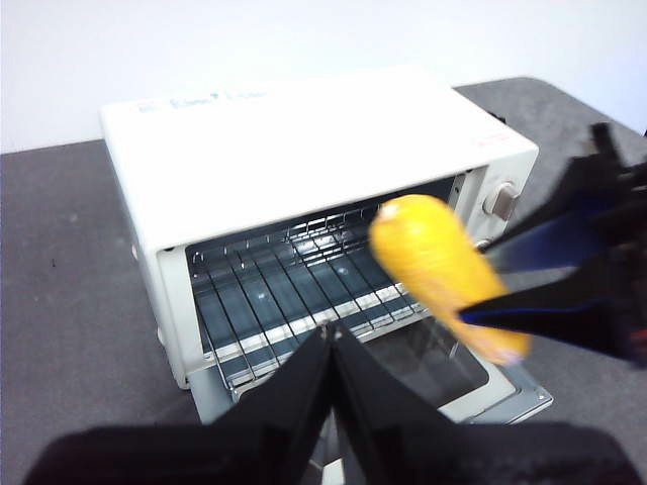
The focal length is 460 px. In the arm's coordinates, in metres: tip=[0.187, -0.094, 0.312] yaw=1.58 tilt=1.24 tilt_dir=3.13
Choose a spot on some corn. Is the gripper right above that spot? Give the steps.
Corn: pixel (440, 267)
Where the gripper would land: below the picture
Offset right in the picture ~ 0.063 m
Offset up in the picture ~ 0.107 m
Picture right, in the arm's axes = (cos(yaw), sin(yaw)) = (cos(1.58), sin(1.58)) = (-0.009, 1.000)
Picture up, in the arm's axes = (-sin(yaw), cos(yaw)) = (-1.000, -0.009)
Move = offset right * picture right + offset up * picture up = 0.063 * (-0.009, 1.000) + 0.107 * (-1.000, -0.009) = (-0.108, 0.062) m
New position = tip + move = (0.187, -0.094) + (-0.108, 0.062) = (0.079, -0.032) m
Distance to move = sqrt((-0.108)**2 + 0.062**2) = 0.125 m
Lined up (within 0.02 m)? 0.125 >= 0.02, so no
